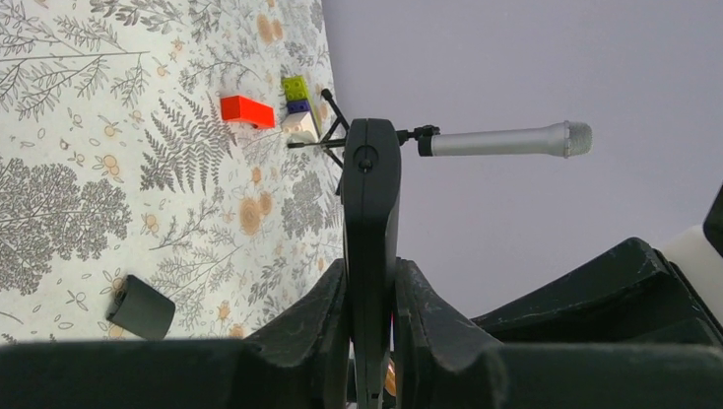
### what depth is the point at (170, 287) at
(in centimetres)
38.8 cm

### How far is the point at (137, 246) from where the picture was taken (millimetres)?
358 mm

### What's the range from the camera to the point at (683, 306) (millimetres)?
169 mm

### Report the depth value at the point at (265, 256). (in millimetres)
546 mm

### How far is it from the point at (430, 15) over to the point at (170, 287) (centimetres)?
65.2 cm

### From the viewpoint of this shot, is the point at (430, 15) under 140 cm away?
Yes

